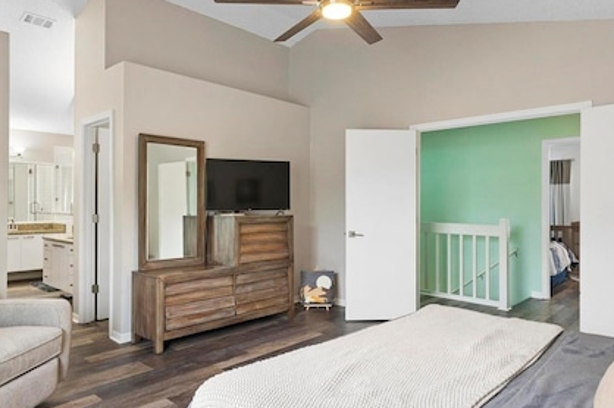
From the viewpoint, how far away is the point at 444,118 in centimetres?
454

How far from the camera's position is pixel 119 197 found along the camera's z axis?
387 centimetres

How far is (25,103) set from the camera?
613 centimetres

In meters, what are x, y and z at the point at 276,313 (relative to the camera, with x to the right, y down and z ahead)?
(-0.33, 1.18, 4.64)

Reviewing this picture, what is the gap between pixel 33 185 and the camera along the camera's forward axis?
7263mm

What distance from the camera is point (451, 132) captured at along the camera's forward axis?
5.97 metres

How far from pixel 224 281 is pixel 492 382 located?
2.94 m

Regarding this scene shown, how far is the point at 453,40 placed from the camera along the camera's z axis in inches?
176

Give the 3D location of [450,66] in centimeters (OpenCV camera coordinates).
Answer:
(146, -140, 451)

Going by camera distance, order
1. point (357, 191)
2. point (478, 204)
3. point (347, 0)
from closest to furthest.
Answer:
1. point (347, 0)
2. point (357, 191)
3. point (478, 204)

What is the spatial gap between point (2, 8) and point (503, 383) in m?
5.12

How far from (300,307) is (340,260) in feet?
2.43

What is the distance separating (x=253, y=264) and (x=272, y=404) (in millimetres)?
3077

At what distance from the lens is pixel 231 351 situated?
3556 millimetres

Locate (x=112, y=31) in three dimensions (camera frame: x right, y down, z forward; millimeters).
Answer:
(-1833, -1618, 4077)

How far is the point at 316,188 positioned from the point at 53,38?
343cm

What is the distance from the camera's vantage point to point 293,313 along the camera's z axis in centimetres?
464

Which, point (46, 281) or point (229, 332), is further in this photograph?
point (46, 281)

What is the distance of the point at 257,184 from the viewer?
472cm

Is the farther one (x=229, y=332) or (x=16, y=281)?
(x=16, y=281)

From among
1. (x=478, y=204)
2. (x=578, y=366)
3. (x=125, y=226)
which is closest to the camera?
(x=578, y=366)

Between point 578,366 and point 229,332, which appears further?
point 229,332

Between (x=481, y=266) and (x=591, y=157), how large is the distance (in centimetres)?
231
